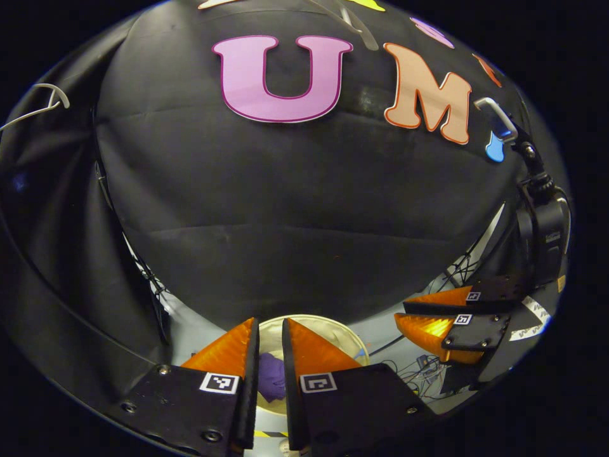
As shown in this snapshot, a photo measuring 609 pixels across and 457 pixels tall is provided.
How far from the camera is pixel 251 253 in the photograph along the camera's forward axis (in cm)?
50.2

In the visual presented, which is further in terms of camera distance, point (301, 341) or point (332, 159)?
point (332, 159)

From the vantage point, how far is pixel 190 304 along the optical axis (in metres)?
0.563

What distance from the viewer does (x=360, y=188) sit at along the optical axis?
47.5 cm

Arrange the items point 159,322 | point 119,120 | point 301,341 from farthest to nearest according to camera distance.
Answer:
point 159,322 > point 119,120 > point 301,341

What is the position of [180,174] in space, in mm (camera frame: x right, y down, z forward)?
(-269, -139, 374)

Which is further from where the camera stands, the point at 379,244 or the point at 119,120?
the point at 379,244

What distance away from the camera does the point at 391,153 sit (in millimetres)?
436

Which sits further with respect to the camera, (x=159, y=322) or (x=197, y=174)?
(x=159, y=322)

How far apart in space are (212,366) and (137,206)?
0.495 meters

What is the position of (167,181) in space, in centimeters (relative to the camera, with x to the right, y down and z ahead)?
(-30.7, -12.5, 37.3)

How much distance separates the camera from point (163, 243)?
1.414 feet

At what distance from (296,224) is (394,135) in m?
0.353

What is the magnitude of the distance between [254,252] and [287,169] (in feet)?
0.820

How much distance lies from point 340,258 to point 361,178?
0.263 metres

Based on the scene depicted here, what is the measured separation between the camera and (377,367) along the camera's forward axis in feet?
0.233

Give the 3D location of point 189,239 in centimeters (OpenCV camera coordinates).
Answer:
(-28.4, 3.1, 44.4)

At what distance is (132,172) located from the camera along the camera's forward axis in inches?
13.11

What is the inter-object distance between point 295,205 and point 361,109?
304 mm

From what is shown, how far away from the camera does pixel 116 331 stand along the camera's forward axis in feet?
0.923

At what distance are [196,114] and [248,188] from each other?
225mm

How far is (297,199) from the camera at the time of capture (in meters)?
0.462

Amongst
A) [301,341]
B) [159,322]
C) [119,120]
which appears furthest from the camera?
[159,322]
